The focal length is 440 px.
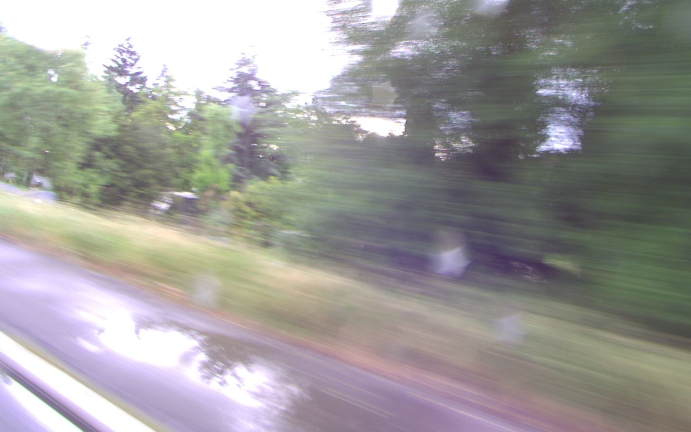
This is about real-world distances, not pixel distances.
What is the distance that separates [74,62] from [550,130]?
17885 millimetres

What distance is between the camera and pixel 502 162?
21.5ft

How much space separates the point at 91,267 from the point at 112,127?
1370cm

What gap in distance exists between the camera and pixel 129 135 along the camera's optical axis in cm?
1840

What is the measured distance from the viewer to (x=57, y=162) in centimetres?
1627

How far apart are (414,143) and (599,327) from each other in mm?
2378

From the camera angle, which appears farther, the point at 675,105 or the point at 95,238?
the point at 95,238

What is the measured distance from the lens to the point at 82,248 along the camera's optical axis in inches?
297

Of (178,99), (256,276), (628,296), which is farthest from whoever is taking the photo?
(178,99)

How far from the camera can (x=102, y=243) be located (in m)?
7.26

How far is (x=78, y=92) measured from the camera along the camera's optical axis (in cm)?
1722

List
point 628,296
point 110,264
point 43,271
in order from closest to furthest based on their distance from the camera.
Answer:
point 628,296, point 43,271, point 110,264

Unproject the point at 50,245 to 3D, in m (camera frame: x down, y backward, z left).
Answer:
(0.52, -8.08, 5.26)

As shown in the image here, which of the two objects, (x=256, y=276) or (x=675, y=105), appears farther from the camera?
(x=256, y=276)

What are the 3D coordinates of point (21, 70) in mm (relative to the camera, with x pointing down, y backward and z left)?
(-5052, -16336, 11676)

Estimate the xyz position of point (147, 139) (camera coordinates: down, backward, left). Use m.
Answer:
(-3.15, -19.04, 8.41)

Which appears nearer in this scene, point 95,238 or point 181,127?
point 95,238

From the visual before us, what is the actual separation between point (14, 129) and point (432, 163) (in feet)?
51.3

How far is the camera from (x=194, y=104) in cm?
2824

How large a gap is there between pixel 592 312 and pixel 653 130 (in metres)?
2.07

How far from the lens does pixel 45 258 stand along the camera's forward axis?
744 cm

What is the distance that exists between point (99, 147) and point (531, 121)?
64.7ft

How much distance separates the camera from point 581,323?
13.1 ft
